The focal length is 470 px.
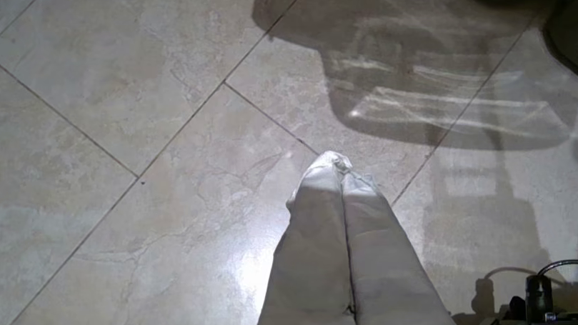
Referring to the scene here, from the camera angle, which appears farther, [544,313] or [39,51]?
[39,51]

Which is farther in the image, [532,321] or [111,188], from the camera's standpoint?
[111,188]

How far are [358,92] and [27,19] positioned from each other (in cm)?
56.4

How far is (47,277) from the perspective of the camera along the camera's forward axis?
2.281 feet

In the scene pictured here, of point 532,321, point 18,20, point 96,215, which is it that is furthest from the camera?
point 18,20

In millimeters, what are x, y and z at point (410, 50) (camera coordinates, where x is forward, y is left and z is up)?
(805, -205, 188)

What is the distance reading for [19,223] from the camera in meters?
0.715

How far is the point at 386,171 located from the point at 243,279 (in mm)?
284

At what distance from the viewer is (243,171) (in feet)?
2.442

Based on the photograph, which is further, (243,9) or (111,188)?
(243,9)

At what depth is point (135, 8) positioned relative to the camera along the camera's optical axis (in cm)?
81.5

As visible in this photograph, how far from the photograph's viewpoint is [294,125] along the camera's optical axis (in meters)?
0.766

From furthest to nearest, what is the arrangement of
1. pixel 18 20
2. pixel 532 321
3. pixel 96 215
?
pixel 18 20 > pixel 96 215 > pixel 532 321

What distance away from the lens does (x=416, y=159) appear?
75.4 centimetres

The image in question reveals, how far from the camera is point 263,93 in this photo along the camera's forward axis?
0.781 meters

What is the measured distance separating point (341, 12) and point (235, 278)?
0.482 m

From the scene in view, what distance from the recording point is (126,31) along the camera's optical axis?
2.639 feet

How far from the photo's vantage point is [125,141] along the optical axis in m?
0.753

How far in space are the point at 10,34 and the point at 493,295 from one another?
88.7 cm

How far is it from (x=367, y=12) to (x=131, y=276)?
1.910 feet

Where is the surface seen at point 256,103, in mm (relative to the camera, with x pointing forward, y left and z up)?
(775, 53, 94)

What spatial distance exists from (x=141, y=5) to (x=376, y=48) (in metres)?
0.406

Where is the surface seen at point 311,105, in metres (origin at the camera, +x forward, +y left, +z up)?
(0.776, -0.036, 0.092)
